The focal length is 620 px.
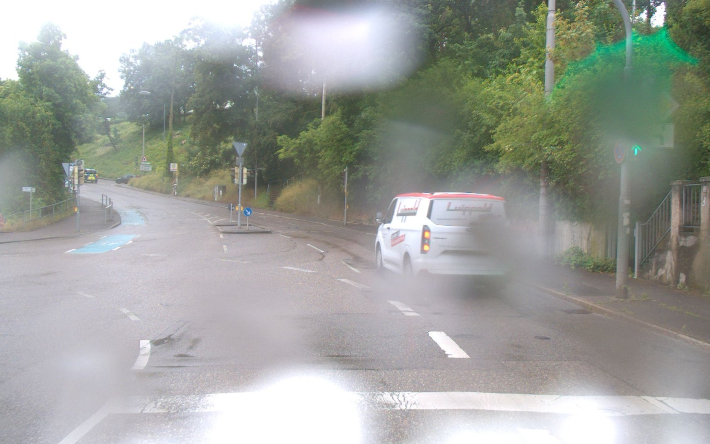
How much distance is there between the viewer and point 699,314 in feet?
30.6

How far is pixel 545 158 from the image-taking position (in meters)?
17.2

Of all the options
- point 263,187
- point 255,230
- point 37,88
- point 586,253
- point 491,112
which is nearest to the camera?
point 586,253

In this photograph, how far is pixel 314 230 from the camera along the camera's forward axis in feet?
112

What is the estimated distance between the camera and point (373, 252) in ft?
70.3

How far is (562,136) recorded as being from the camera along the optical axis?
15.1m

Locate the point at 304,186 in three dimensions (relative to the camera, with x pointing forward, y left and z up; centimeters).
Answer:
(4817, 397, 264)

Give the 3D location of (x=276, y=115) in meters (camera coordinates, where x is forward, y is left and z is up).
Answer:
(53.99, 6.89, 8.90)

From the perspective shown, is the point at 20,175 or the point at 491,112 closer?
the point at 491,112

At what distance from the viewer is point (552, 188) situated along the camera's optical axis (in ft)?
58.5

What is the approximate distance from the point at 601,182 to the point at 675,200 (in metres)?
2.87

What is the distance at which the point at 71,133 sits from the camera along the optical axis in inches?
1529

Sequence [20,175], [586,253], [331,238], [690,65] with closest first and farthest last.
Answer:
[690,65] → [586,253] → [331,238] → [20,175]

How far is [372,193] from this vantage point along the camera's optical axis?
36.4 meters

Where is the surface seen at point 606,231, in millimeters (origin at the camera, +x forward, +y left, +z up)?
(15193, -6228, -225)

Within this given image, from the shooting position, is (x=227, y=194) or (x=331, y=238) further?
(x=227, y=194)

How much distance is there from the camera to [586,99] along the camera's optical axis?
1417 cm

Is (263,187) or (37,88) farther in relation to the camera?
(263,187)

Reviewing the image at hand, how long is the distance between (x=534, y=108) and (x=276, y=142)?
3678cm

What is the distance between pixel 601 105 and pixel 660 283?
13.0 feet

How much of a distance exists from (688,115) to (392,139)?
56.5ft

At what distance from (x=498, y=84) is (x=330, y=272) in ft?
30.9

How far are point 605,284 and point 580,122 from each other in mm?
3989
